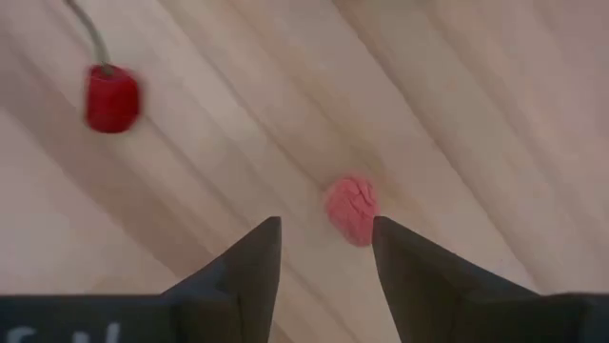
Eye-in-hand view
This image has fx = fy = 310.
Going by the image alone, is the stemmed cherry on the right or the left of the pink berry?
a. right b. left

b. left

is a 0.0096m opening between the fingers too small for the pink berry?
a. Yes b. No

a. Yes

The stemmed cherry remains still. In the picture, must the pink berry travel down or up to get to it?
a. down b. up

b. up

